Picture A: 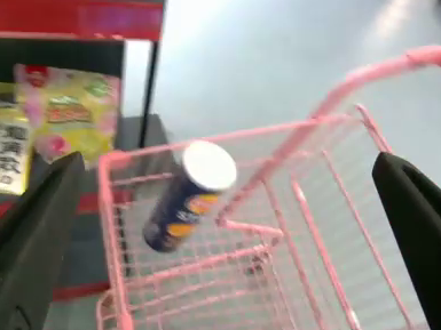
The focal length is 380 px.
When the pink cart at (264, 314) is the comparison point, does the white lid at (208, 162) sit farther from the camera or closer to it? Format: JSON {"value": "closer"}
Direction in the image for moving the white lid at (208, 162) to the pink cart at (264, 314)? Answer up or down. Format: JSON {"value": "down"}
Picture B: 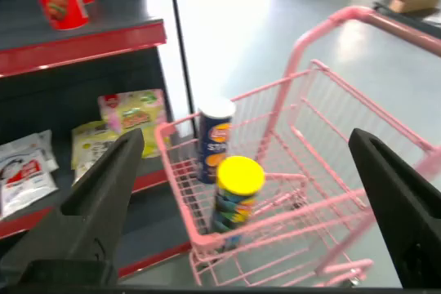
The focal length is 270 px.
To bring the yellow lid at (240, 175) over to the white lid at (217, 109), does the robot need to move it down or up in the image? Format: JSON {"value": "up"}
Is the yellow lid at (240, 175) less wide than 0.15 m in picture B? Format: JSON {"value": true}
